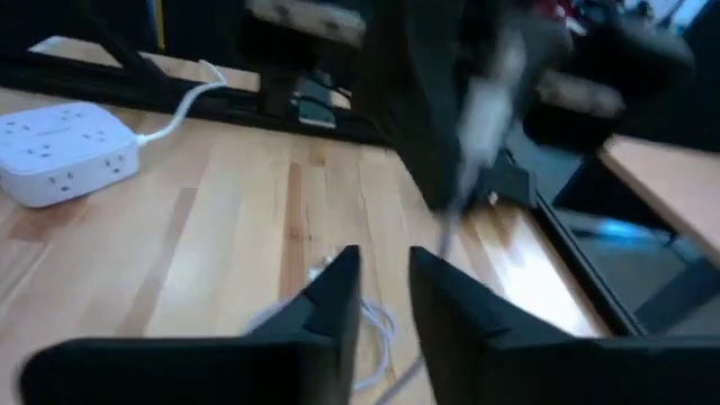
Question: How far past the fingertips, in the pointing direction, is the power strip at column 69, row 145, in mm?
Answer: About 234 millimetres

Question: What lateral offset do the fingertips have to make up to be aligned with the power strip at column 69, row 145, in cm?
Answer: Left by 28 centimetres

